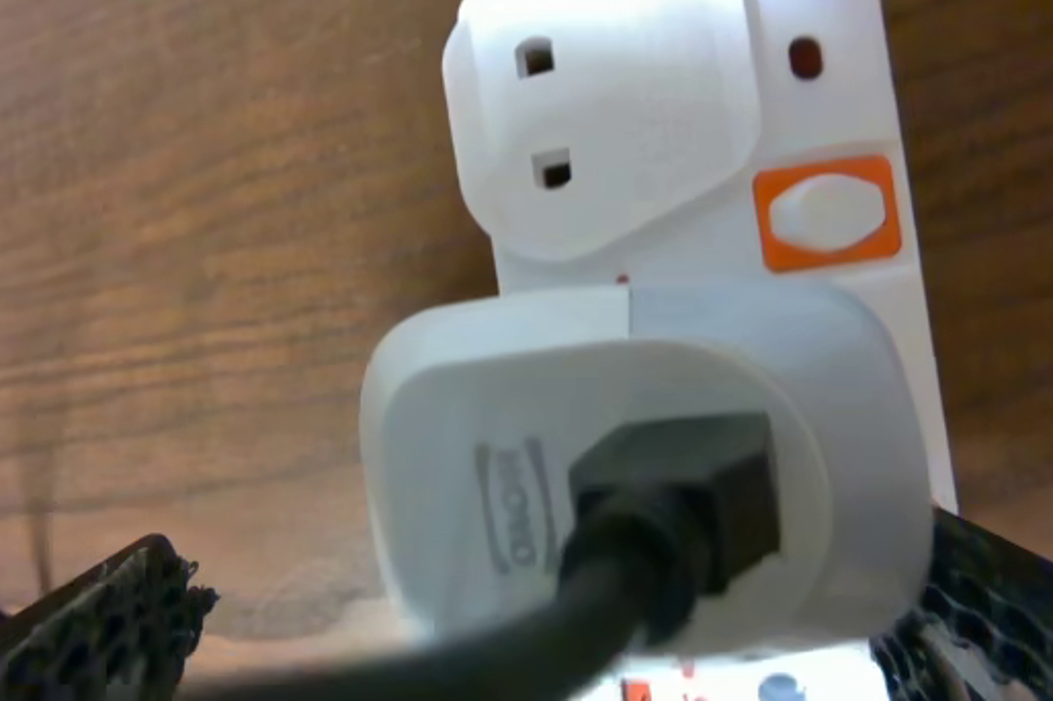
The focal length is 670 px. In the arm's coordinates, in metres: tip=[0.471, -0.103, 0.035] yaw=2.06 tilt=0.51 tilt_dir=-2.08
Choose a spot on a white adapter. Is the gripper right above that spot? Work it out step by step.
White adapter: pixel (504, 406)
Where the gripper would land: (492, 572)
Error right in the picture ≈ 0.006 m
Error up in the picture ≈ 0.025 m
Picture right, in the arm's axes = (cos(yaw), sin(yaw)) = (cos(2.06), sin(2.06)) = (-0.470, 0.883)
Picture up, in the arm's axes = (-sin(yaw), cos(yaw)) = (-0.883, -0.470)
Move = error right × picture right + error up × picture up = 0.006 × (-0.470, 0.883) + 0.025 × (-0.883, -0.470) = (-0.025, -0.006) m
Goal = tip + move = (0.471, -0.103) + (-0.025, -0.006) = (0.446, -0.109) m
Length of the move = √((-0.025)² + (-0.006)²) = 0.026 m
Lined up (within 0.02 m)? 0.026 ≥ 0.02, so no
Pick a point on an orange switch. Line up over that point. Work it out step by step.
Orange switch: pixel (828, 208)
Where the gripper would land: (492, 572)
Error right in the picture ≈ 0.046 m
Error up in the picture ≈ 0.054 m
Picture right, in the arm's axes = (cos(yaw), sin(yaw)) = (cos(2.06), sin(2.06)) = (-0.470, 0.883)
Picture up, in the arm's axes = (-sin(yaw), cos(yaw)) = (-0.883, -0.470)
Move = error right × picture right + error up × picture up = 0.046 × (-0.470, 0.883) + 0.054 × (-0.883, -0.470) = (-0.069, 0.015) m
Goal = tip + move = (0.471, -0.103) + (-0.069, 0.015) = (0.402, -0.088) m
Length of the move = √((-0.069)² + 0.015²) = 0.071 m
Already lined up (within 0.02 m)? 0.071 ≥ 0.02, so no
